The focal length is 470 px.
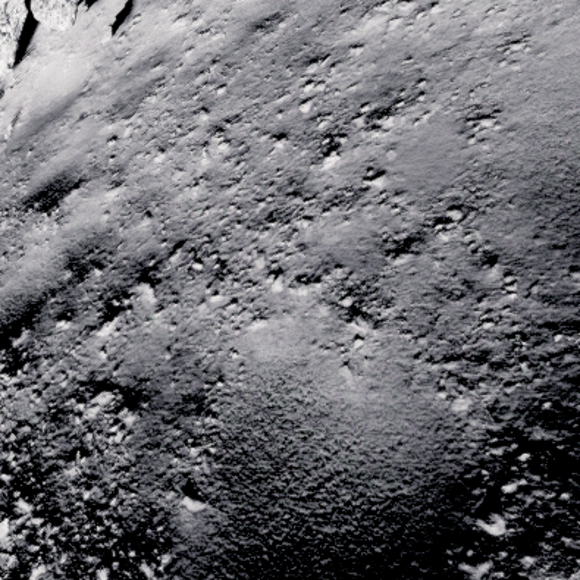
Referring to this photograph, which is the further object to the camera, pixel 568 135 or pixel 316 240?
pixel 316 240

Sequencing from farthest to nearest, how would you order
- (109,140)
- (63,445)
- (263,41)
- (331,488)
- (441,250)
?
(109,140) > (263,41) > (63,445) > (441,250) > (331,488)

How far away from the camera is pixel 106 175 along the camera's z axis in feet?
9.77

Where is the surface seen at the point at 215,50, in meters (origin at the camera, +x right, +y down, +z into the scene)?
(-0.50, -1.61, 2.95)

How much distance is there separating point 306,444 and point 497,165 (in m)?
1.11

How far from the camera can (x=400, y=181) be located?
174cm

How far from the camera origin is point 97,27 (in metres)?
4.03

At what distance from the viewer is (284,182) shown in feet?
6.80

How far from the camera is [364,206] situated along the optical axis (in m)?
1.78

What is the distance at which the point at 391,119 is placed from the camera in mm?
1887

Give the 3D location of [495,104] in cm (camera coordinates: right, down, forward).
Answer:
(76, -69, 165)

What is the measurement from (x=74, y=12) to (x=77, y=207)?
6.51 ft

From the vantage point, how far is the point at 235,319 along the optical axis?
6.24 feet

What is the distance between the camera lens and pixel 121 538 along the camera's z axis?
1.78 meters

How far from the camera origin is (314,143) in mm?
2074

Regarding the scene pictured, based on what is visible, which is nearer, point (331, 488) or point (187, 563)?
point (331, 488)

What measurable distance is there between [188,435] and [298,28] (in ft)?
7.22

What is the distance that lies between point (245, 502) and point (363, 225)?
39.6 inches

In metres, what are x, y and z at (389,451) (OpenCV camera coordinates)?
(0.28, 0.44, 1.40)

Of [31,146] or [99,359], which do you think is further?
[31,146]

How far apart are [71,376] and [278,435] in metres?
1.21

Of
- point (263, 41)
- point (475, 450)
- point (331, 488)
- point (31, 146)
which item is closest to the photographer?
point (475, 450)

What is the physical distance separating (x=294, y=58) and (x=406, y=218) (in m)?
1.34
